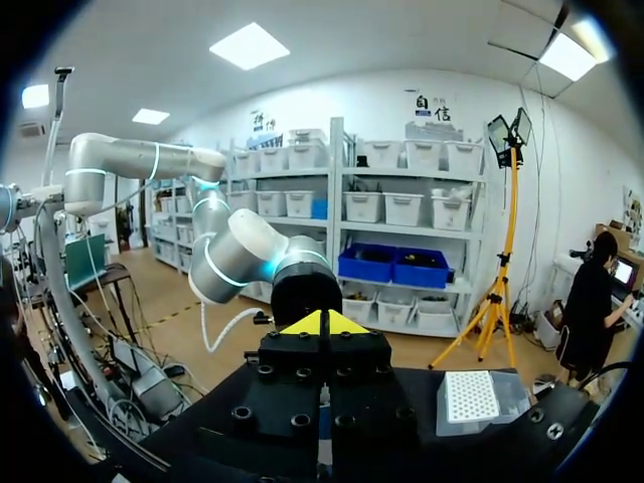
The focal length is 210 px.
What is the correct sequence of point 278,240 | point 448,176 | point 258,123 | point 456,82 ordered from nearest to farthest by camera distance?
point 278,240
point 448,176
point 456,82
point 258,123

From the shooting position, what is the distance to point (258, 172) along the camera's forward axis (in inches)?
74.92

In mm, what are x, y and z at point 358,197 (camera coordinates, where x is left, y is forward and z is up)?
(-246, 1581, 281)

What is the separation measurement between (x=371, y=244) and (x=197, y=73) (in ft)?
9.344

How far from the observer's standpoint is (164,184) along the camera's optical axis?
104.26 inches

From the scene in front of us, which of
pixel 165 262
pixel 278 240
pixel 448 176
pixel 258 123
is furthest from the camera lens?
pixel 165 262

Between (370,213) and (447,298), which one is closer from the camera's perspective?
(370,213)

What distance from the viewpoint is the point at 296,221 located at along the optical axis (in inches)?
70.18

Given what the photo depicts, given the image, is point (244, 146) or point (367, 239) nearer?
point (367, 239)

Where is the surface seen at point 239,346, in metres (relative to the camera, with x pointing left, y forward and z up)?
(0.691, 1.434, -0.896)

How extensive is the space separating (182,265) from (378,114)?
11.067 ft

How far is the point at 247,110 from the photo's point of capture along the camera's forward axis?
2.463m

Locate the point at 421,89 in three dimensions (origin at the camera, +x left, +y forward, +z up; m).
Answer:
(-0.974, 1.641, 1.495)

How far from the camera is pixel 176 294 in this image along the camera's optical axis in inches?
82.78

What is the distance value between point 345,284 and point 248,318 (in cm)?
101.1

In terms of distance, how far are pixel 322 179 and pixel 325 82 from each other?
1.221 m

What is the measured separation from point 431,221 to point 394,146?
0.670 m

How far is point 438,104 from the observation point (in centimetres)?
160.8

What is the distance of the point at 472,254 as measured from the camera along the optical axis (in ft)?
5.184

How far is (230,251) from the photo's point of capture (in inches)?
11.71

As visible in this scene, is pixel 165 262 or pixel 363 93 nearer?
pixel 363 93

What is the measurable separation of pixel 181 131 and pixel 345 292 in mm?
4209

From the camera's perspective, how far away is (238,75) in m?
1.875
